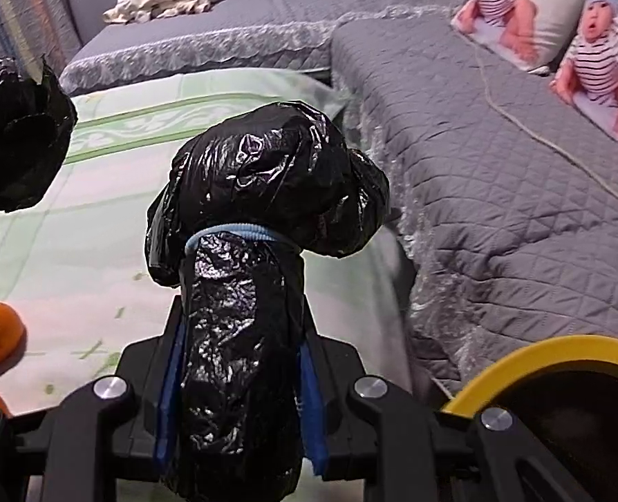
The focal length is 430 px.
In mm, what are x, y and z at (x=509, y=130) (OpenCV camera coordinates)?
(359, -198, 668)

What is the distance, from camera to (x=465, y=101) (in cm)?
74.4

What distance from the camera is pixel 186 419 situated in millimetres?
86

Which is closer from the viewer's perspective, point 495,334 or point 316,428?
point 316,428

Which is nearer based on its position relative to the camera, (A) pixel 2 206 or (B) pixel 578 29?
(A) pixel 2 206

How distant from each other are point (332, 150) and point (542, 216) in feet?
1.667

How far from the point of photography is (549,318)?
1.383 feet

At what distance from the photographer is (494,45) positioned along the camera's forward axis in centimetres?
93.8

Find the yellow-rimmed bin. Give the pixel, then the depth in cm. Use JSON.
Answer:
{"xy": [587, 358], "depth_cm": 25.4}

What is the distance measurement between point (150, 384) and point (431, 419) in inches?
2.28

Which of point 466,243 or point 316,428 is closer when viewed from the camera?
point 316,428

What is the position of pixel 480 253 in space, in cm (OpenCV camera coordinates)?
(22.5, 0.7, 52.4)

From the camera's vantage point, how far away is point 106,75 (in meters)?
1.197

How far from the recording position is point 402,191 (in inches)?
30.04

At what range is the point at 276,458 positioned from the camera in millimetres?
91

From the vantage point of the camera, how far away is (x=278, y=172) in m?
0.110

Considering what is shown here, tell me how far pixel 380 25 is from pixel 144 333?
114.9cm

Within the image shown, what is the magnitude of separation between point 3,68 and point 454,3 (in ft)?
5.239
